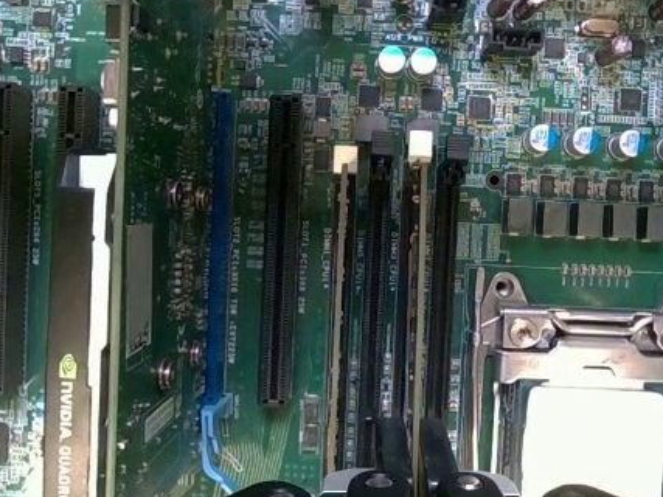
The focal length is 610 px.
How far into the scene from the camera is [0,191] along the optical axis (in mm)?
179

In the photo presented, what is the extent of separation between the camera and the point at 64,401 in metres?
0.118

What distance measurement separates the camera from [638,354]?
0.582ft

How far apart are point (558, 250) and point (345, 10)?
0.097 metres

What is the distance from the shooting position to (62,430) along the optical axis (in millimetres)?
118

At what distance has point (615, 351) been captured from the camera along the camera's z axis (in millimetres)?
178

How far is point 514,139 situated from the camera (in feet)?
0.598

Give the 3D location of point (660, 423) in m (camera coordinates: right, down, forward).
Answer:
(0.098, 0.052, 0.177)

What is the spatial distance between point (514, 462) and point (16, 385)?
151 mm

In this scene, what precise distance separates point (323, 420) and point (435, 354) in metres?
0.040

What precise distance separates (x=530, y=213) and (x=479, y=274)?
23mm

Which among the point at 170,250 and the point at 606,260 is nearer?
the point at 170,250

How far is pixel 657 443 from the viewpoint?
0.177 metres

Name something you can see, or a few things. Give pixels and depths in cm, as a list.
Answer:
- CPU socket [595,404]: 17.7 cm
- white latch [420,145]: 16.5 cm
- black NVIDIA graphics card [83,368]: 11.8 cm

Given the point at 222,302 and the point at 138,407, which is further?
the point at 222,302

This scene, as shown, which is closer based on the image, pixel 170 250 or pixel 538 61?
pixel 170 250

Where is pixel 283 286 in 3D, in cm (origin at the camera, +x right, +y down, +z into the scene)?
(-1.4, 1.1, 18.3)

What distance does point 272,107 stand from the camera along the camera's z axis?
0.587 ft
